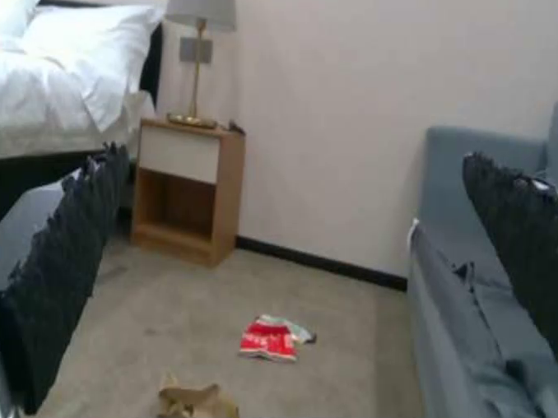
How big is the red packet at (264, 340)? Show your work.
Physical span ~ 15.9 cm
Edges: (242, 337), (294, 345)
Apparent span = sqrt((294 - 242)**2 + (345 - 337)**2) = 53 px
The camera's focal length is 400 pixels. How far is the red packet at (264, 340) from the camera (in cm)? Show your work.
Distance from the camera = focal length * physical span / apparent span = 400 * 15.9 / 53 = 120.0 cm
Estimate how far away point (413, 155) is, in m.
1.816
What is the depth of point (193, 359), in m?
1.116
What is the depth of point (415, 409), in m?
1.076
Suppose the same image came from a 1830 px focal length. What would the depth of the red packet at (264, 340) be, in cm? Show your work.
Distance from the camera = focal length * physical span / apparent span = 1830 * 15.9 / 53 = 549.0 cm
